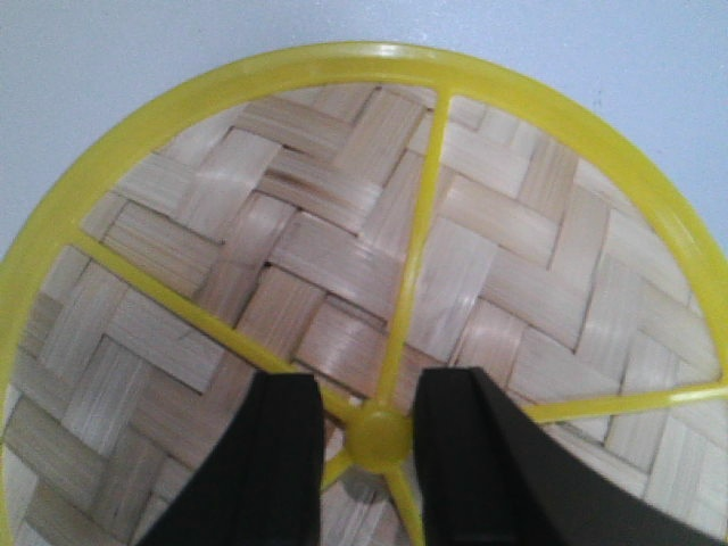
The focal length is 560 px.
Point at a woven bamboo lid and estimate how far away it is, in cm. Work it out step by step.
Location: (372, 228)
Opposite edges: (28, 295), (710, 293)
Span in pixels = √((710 - 28)² + (295 - 293)²) = 682 px
Physical span ≈ 18.7 cm
Depth = focal length × physical span / span in pixels = 560 × 18.7 / 682 = 15.4 cm
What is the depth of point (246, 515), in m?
0.074
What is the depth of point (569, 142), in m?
0.170
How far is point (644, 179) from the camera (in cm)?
16.8
